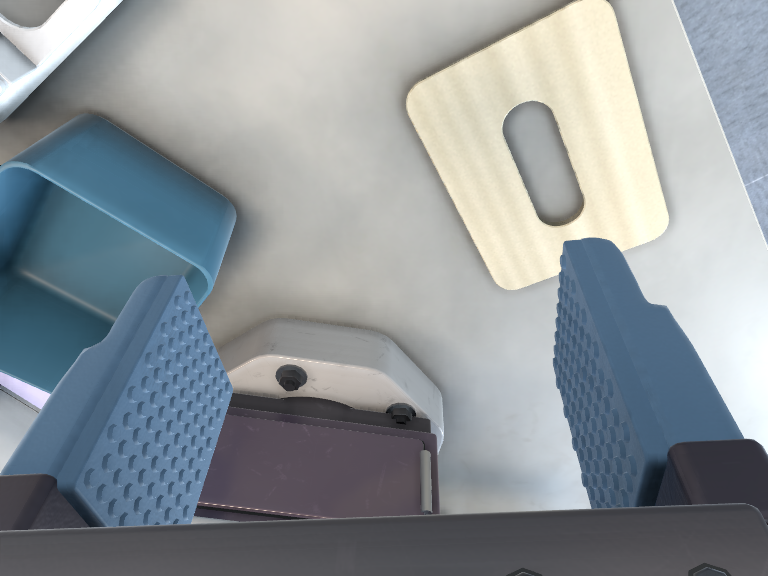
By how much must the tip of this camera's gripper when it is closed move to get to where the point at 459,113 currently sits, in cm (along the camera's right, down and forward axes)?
(4.9, -11.8, 22.9)

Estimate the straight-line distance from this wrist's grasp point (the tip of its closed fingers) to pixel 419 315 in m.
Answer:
0.35

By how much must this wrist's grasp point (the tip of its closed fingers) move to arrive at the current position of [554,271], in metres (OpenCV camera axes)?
(0.131, -0.021, 0.302)

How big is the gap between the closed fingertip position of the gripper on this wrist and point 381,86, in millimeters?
265

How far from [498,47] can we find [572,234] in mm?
146

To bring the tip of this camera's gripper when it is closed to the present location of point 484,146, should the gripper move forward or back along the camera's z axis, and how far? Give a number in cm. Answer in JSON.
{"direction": "forward", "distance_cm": 24.2}

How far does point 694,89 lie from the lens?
35.3cm

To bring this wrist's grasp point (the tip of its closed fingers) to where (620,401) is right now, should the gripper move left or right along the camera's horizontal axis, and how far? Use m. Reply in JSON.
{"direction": "right", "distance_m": 0.036}

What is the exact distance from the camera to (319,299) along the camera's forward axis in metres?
0.47

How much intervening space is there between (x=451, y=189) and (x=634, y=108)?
12.4cm

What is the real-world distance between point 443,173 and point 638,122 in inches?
4.96

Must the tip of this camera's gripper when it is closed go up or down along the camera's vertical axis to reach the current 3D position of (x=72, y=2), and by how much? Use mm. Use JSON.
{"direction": "up", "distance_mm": 137}

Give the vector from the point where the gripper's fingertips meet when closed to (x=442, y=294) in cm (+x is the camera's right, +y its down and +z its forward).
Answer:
(4.8, -0.3, 32.9)

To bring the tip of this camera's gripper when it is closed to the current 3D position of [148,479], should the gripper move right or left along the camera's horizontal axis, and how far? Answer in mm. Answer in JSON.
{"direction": "left", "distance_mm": 41}

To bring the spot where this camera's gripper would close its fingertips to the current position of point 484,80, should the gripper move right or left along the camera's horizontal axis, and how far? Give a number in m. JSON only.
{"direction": "right", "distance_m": 0.062}

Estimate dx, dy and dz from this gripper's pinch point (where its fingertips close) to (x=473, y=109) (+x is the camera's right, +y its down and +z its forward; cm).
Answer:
(5.7, -12.0, 22.7)

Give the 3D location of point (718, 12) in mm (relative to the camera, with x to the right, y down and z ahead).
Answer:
(589, -485, 1004)

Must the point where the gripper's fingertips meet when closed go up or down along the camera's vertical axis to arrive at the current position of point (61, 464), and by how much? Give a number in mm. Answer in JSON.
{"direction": "down", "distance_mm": 19}

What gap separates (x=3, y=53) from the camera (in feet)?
0.86

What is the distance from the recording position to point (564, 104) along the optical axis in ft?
1.16
